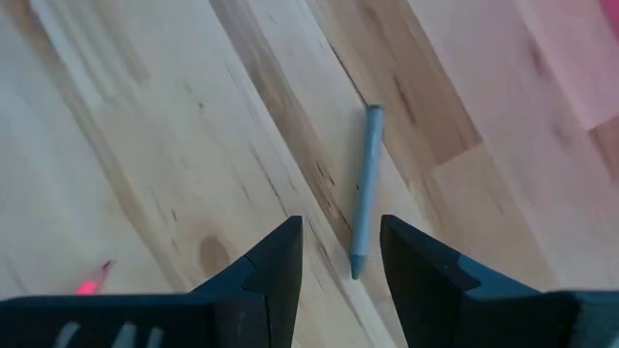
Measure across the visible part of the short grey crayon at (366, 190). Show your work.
Physical span ≈ 9.0 cm
Endpoints: (355, 279), (377, 104)
Span in pixels = √((377 − 355)² + (279 − 104)²) = 176 px
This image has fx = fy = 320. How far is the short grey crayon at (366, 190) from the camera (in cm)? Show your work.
Depth = focal length × physical span ÷ span in pixels = 320 × 9.0 ÷ 176 = 16.4 cm
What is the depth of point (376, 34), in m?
0.161
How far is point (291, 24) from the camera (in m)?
0.165
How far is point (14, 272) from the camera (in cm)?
18.4
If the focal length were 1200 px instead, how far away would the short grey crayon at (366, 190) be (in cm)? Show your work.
Depth = focal length × physical span ÷ span in pixels = 1200 × 9.0 ÷ 176 = 61.4 cm
